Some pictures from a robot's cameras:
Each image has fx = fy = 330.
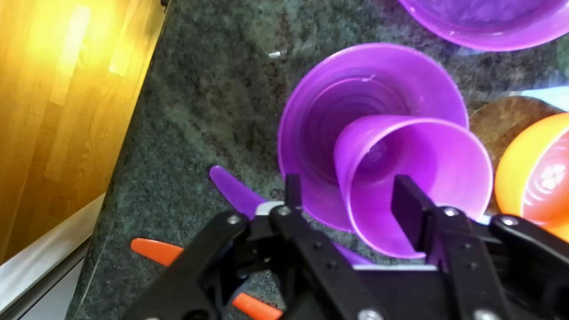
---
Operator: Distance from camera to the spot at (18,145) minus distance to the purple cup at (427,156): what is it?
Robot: 90.1 centimeters, approximately.
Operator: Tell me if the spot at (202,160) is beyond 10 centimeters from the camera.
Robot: yes
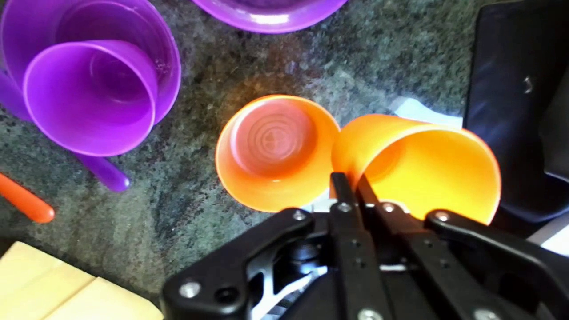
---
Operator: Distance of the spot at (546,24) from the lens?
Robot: That's 33.8 centimeters.
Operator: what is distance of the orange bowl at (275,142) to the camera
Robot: Approximately 34.0 centimeters.
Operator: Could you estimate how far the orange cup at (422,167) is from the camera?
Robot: Close to 20.8 centimeters.
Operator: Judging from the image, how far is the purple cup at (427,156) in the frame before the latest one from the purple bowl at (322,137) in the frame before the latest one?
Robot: Approximately 7.3 centimeters.
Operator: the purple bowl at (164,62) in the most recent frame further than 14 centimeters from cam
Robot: yes
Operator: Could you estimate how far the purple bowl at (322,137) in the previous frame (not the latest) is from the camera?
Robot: 24.3 centimeters from the camera.
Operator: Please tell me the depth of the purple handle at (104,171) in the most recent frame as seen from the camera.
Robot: Close to 31.9 centimeters.
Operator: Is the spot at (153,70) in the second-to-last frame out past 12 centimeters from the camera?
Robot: yes
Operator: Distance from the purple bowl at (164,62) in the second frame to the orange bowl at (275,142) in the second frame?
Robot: 12.9 centimeters or so.
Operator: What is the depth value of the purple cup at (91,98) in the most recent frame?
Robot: 26.8 centimeters from the camera.
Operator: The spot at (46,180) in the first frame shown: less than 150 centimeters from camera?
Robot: yes
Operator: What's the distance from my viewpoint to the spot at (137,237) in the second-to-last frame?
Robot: The depth is 26.0 centimeters.
